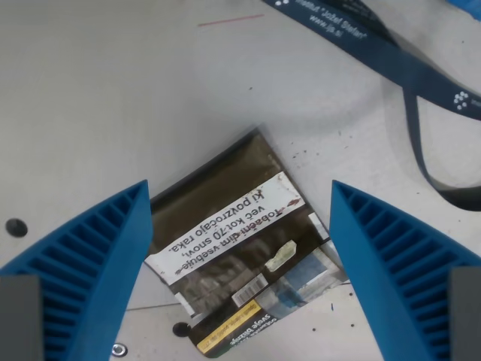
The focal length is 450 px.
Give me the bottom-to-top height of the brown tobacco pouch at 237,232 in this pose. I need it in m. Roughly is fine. 0.03 m
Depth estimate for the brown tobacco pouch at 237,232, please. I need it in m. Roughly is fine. 0.38 m
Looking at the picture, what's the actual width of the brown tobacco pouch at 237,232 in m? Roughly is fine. 0.14 m
